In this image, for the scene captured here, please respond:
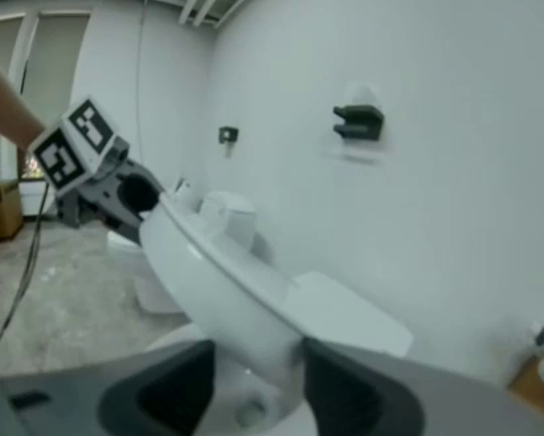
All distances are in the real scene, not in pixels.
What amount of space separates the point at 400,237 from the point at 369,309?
0.837 feet

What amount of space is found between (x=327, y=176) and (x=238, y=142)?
91.2 centimetres

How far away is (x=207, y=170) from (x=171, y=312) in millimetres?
1536

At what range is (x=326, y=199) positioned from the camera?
33.97 inches

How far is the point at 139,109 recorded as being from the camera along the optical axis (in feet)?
6.23

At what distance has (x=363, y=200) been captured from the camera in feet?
2.38

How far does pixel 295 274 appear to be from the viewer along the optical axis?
0.99m

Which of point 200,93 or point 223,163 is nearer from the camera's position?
point 223,163

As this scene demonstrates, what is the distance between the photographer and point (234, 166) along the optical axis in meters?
1.56

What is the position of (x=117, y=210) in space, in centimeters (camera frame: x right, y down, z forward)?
(-17.6, -1.4, 19.0)

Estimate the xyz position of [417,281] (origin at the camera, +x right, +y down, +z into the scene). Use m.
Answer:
(0.470, 0.189, 0.545)

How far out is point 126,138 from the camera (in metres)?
1.90

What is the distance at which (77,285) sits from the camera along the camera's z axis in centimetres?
89.1

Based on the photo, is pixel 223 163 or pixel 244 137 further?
pixel 223 163

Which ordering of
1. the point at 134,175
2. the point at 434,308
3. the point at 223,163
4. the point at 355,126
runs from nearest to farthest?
the point at 134,175 < the point at 434,308 < the point at 355,126 < the point at 223,163

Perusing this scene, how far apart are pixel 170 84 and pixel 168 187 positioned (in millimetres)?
1277

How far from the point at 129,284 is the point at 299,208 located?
3.930ft

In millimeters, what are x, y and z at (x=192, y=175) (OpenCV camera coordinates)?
(-1012, -564, 2438)

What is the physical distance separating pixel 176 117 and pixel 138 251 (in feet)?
6.75

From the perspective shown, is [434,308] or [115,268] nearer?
[434,308]

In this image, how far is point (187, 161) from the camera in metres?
2.37

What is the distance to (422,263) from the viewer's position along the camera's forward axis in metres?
0.54

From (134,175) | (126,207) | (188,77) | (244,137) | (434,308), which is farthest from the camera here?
(188,77)
